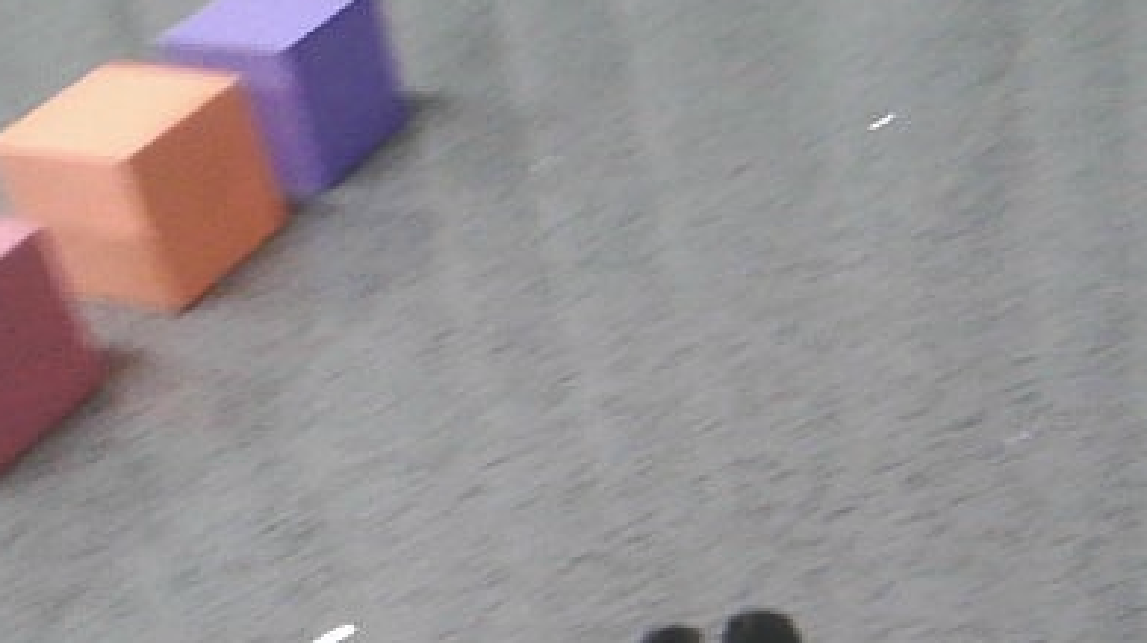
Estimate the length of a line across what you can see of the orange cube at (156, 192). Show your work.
Physical size ~ 8.6 cm
Edges: (82, 81), (216, 282)
Size in the image = sqrt((216 - 82)**2 + (282 - 81)**2) = 242 px
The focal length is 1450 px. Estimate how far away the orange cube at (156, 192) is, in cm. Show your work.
Depth = focal length * physical size / size in the image = 1450 * 8.6 / 242 = 51.5 cm
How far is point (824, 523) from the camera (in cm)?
38.3
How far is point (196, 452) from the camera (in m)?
0.439
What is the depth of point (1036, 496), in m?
0.381
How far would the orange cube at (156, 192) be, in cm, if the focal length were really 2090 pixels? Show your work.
Depth = focal length * physical size / size in the image = 2090 * 8.6 / 242 = 74.3 cm
